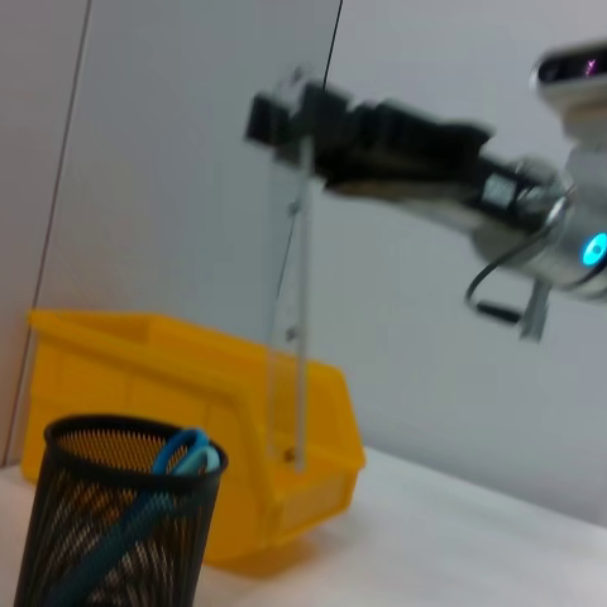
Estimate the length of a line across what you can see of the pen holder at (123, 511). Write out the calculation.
Real size ≈ 7.7 cm
Opposite edges: (33, 504), (208, 535)
Apparent size = √((208 − 33)² + (535 − 504)²) = 178 px
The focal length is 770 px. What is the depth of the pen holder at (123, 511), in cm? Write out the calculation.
Distance from the camera = focal length × real size ÷ apparent size = 770 × 7.7 ÷ 178 = 33.3 cm
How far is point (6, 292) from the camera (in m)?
0.54
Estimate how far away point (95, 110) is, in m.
0.57
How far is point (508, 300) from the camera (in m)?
0.82
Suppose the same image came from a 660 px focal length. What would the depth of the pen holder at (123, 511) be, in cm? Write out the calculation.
Distance from the camera = focal length × real size ÷ apparent size = 660 × 7.7 ÷ 178 = 28.6 cm
